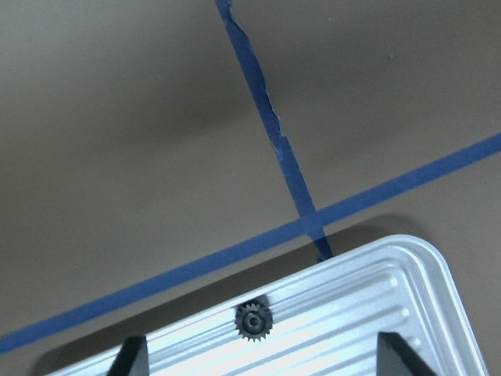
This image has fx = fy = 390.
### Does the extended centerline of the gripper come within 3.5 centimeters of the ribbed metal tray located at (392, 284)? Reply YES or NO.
NO

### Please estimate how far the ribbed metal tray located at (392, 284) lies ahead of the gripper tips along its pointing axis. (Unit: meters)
approximately 0.069 meters

